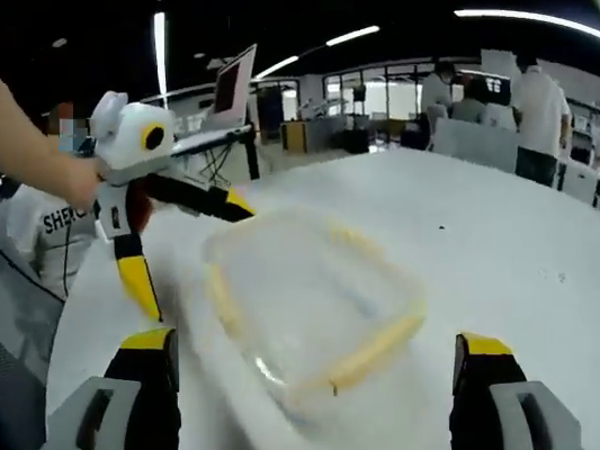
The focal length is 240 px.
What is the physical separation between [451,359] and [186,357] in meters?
0.226

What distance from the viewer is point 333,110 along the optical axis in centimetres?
502.0

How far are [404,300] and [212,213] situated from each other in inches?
8.57

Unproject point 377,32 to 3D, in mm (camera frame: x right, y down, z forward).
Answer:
(1613, -4212, 3706)

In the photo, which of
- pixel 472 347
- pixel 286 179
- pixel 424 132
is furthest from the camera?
pixel 424 132

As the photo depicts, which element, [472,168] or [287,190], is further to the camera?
[472,168]

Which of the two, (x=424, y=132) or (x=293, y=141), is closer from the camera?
(x=424, y=132)

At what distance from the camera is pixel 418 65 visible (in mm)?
3841

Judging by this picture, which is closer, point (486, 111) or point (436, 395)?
point (436, 395)

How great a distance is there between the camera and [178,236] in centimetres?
39.5

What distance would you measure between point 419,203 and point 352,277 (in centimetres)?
25.4

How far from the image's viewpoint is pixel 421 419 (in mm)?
103

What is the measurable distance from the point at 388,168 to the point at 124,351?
0.715 meters

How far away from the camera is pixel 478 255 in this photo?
246 millimetres

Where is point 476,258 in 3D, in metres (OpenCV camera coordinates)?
(0.226, 0.041, 0.243)

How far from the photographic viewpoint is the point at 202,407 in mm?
128

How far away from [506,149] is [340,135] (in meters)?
4.055

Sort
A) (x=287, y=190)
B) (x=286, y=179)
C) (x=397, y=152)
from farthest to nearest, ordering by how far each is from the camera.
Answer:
(x=397, y=152) → (x=286, y=179) → (x=287, y=190)

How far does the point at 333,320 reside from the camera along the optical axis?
0.203 metres

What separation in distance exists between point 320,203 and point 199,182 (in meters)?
0.262

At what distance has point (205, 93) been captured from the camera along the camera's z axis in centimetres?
461.6

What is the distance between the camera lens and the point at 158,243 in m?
0.377

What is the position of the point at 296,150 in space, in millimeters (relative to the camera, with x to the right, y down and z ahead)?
(-75, -1517, 4678)
